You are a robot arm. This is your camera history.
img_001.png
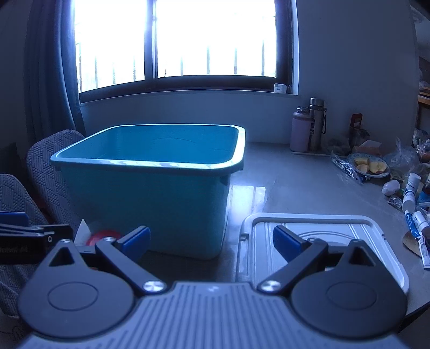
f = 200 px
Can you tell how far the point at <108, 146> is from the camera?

About 41 cm.

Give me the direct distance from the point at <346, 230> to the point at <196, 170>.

About 33 cm.

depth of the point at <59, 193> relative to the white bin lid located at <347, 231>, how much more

About 31 cm.

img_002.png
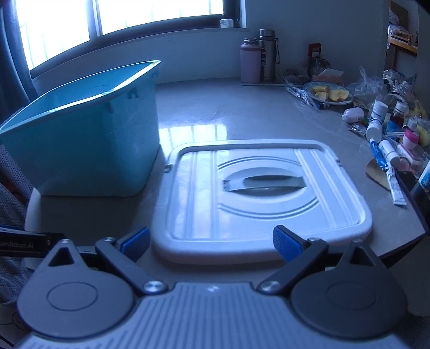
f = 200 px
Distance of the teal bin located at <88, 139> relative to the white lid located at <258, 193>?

About 24 cm.

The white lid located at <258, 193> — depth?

About 28 cm.

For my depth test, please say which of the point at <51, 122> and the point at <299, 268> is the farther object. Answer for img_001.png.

The point at <51, 122>.

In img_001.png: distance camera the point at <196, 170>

About 20 cm.

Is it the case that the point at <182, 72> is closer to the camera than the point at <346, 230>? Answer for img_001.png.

No.

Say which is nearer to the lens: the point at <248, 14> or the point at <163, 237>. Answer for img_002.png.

The point at <163, 237>.

